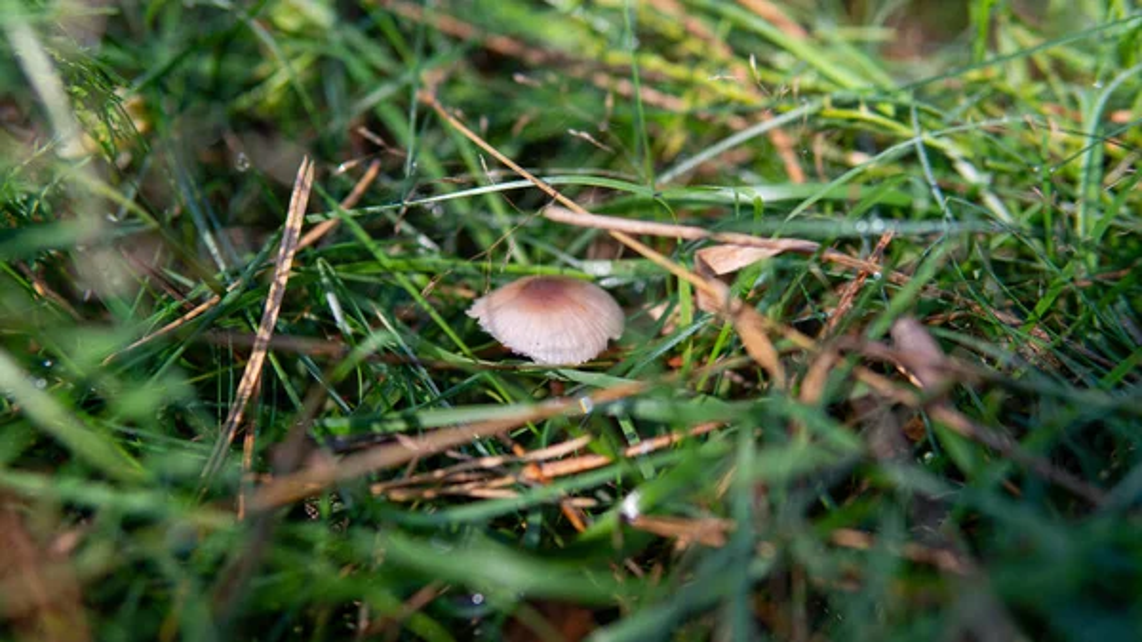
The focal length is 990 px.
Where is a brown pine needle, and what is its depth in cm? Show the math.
Pixel: (699, 282)
Edges: (421, 96), (783, 370)
Size in the image = √((783 − 421)² + (370 − 96)²) = 454 px
Physical size ≈ 6.2 cm
Distance from the camera = focal length × physical size / size in the image = 990 × 6.2 / 454 = 13.5 cm
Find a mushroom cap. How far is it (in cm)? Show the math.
Pixel: (551, 319)
Edges: (469, 311), (621, 324)
Size in the image = √((621 − 469)² + (324 − 311)²) = 153 px
Physical size ≈ 2.4 cm
Distance from the camera = focal length × physical size / size in the image = 990 × 2.4 / 153 = 15.5 cm
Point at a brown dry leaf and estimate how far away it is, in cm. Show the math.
Pixel: (733, 258)
Edges: (695, 256), (783, 250)
Size in the image = √((783 − 695)² + (256 − 250)²) = 88 px
Physical size ≈ 1.4 cm
Distance from the camera = focal length × physical size / size in the image = 990 × 1.4 / 88 = 15.8 cm
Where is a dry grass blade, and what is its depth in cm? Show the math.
Pixel: (425, 448)
Edges: (254, 498), (646, 383)
Size in the image = √((646 − 254)² + (498 − 383)²) = 409 px
Physical size ≈ 5.1 cm
Distance from the camera = focal length × physical size / size in the image = 990 × 5.1 / 409 = 12.3 cm
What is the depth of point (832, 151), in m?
0.20
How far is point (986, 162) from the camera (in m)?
0.18
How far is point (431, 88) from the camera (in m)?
0.20
